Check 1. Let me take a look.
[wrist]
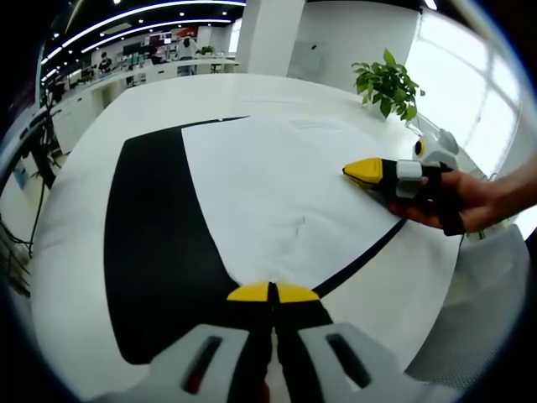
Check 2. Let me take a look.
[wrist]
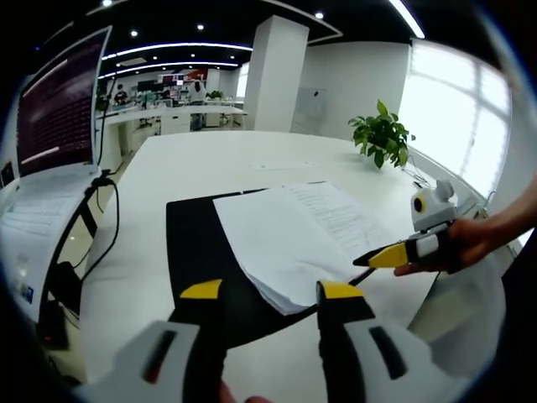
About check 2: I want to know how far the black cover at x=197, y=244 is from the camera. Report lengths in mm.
280
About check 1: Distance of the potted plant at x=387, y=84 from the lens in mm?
556
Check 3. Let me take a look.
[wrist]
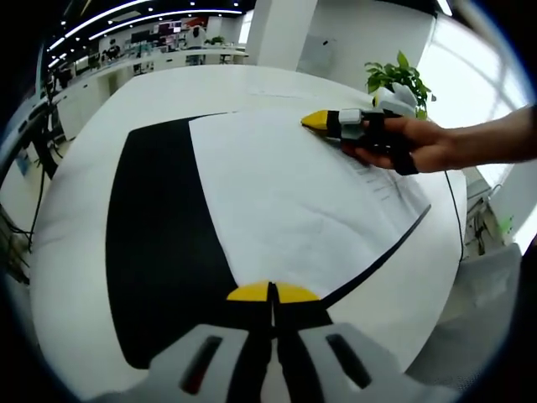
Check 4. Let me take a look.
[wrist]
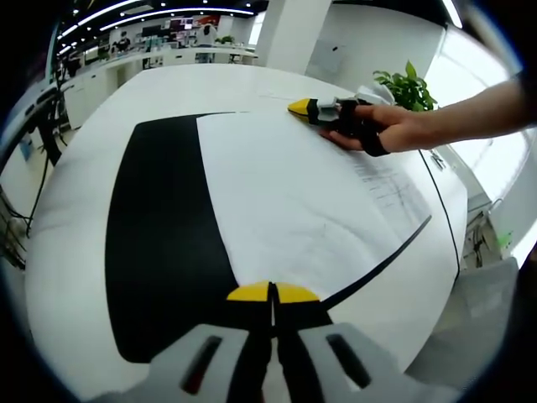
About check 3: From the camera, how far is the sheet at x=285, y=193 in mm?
180
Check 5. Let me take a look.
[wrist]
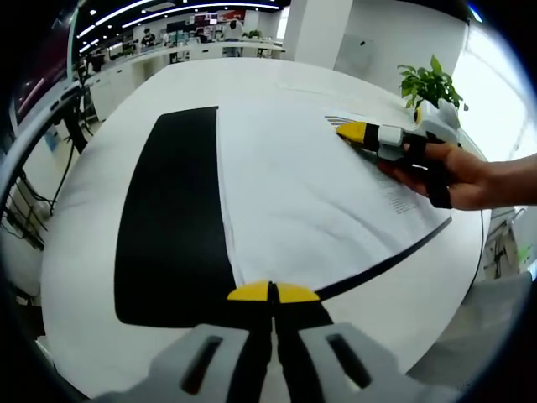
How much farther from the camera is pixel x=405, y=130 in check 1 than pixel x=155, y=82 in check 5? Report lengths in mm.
349
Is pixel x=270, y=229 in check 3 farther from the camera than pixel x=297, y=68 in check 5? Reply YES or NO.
NO
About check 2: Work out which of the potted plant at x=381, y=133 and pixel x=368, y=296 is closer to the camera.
pixel x=368, y=296
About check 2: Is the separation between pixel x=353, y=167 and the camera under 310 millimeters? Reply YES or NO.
NO
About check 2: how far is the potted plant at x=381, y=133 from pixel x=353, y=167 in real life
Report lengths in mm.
281
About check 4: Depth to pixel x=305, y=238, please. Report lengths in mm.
151
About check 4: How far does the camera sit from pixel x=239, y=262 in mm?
127
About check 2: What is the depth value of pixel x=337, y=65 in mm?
2389
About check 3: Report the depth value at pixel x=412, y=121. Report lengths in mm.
152
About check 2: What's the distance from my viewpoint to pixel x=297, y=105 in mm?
3349
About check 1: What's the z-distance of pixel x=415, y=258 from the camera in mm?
159
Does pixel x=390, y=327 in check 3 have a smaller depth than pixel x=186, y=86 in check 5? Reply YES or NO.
YES
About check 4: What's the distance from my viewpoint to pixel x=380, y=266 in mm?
155
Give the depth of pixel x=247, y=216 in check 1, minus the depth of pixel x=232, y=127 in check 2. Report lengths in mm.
-4378
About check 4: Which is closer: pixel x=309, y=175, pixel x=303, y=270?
pixel x=303, y=270
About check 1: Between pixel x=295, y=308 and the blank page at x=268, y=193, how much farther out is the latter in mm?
102
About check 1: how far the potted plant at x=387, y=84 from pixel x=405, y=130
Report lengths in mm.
336
